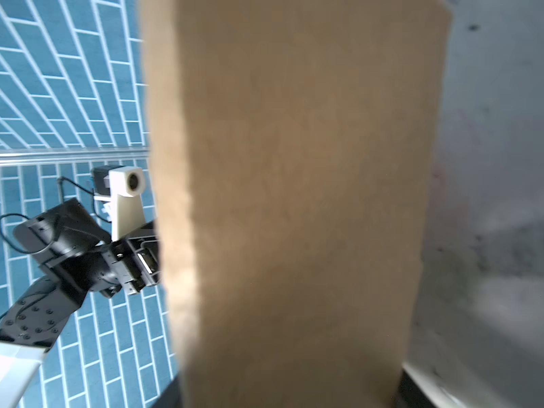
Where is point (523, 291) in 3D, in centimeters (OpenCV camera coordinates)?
(8.2, 2.7, 6.8)

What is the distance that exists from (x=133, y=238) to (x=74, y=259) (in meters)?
0.117

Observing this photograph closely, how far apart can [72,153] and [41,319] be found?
650 mm

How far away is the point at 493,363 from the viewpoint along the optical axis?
7.7cm

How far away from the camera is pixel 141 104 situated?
2.179 ft

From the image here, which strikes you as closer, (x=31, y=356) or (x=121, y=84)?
(x=31, y=356)

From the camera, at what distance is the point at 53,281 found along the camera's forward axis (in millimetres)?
315

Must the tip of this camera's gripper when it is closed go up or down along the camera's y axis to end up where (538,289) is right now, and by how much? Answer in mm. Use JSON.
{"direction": "up", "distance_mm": 30}

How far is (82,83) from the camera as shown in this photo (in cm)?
55.9

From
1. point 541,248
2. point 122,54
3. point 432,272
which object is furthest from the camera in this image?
point 122,54

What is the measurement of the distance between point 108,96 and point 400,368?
76.2 cm

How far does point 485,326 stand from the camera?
78 millimetres

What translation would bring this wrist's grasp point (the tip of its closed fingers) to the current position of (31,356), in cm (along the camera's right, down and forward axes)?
(-30.3, 12.3, 20.9)

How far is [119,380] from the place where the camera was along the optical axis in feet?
2.279

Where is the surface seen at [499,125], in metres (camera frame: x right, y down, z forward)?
(0.073, -0.024, 0.070)

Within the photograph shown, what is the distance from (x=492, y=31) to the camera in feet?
0.227

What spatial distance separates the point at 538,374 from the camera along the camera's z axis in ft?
0.217

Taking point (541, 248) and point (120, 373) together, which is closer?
point (541, 248)

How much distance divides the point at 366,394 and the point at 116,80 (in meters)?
0.713

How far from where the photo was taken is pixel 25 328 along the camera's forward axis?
0.296 metres

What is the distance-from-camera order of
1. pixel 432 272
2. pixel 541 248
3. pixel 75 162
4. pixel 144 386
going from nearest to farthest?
pixel 541 248
pixel 432 272
pixel 144 386
pixel 75 162

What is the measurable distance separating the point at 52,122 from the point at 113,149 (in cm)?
18.0

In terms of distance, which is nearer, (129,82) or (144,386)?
(129,82)

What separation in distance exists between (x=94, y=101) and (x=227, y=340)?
0.757m

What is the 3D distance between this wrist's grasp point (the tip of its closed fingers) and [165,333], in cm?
83.3

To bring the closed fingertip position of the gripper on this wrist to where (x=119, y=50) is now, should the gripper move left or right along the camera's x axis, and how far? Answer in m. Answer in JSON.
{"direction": "left", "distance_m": 0.312}

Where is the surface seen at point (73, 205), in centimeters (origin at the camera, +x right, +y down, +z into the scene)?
(-25.6, 0.3, 32.0)
